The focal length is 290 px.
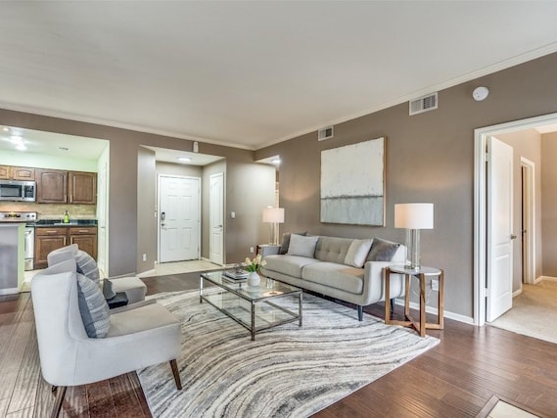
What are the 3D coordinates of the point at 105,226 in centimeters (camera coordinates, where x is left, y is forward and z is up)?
(322, 555, -33)

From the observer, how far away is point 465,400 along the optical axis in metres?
1.86

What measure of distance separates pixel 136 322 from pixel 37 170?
254 inches

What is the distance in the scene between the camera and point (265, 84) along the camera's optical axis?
11.6ft

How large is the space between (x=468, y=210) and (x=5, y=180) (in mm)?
8393

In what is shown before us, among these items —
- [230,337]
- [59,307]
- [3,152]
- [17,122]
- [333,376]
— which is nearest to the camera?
[59,307]

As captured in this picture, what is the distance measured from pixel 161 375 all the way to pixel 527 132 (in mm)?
5989

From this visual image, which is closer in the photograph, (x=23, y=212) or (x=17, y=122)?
(x=17, y=122)

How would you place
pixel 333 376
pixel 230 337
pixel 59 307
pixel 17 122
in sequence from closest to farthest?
1. pixel 59 307
2. pixel 333 376
3. pixel 230 337
4. pixel 17 122

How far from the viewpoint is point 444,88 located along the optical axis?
3405 mm

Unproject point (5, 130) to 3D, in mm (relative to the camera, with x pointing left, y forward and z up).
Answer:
(4262, 4724, 1225)

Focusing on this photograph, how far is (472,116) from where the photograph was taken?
10.4 ft

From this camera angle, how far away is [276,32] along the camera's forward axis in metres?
2.50

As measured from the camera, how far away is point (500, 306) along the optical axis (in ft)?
10.9

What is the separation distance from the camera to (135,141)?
548 cm

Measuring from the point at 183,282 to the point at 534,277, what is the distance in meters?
6.16

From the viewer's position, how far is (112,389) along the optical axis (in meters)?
2.05

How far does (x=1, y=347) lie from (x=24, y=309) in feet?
3.96

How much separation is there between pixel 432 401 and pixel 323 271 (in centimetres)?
191

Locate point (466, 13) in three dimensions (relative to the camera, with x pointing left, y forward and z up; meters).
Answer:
(-1.46, 2.18, 1.52)

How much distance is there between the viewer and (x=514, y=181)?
4.04 metres

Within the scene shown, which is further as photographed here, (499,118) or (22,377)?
(499,118)

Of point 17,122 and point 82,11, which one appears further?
point 17,122
